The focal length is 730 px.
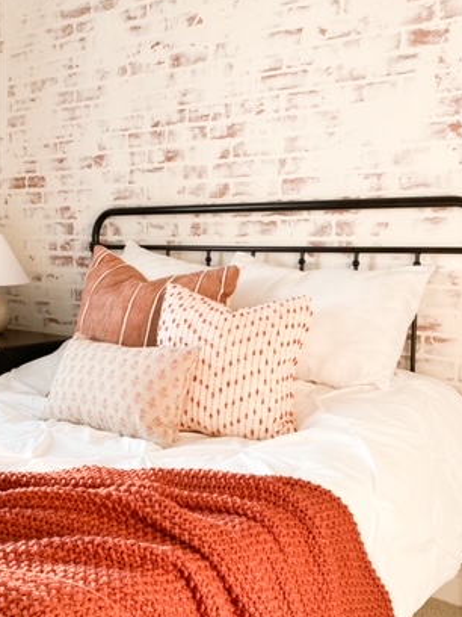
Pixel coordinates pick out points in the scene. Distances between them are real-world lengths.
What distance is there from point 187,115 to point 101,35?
0.59m

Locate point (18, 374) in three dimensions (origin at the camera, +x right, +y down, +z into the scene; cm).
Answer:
(-71, 22, 239)

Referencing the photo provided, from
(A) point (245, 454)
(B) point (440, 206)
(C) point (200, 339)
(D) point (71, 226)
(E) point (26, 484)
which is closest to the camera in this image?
(E) point (26, 484)

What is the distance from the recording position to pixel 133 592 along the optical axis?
0.88 m

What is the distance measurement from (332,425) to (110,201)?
1.65m

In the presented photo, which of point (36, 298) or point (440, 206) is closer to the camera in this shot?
point (440, 206)

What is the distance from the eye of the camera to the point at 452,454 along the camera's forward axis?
6.05ft

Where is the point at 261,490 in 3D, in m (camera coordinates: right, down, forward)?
(0.05, 0.31, 1.24)

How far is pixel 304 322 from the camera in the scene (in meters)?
1.80

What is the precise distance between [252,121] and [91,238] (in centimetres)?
90

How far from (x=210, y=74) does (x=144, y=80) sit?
1.08ft

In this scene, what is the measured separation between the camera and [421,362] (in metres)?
2.24

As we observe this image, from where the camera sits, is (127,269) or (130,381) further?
(127,269)

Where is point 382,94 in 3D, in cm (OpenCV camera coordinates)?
(47, -66, 227)

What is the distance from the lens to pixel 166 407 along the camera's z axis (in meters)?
1.66

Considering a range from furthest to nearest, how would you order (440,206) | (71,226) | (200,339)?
(71,226) → (440,206) → (200,339)

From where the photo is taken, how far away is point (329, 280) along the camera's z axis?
2180 mm

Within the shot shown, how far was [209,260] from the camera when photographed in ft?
8.72

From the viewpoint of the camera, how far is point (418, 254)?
2209 millimetres

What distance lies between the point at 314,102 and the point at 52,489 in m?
1.71

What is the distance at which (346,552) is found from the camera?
4.16 ft

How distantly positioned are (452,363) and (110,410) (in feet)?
3.46

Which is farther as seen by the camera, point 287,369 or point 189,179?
point 189,179
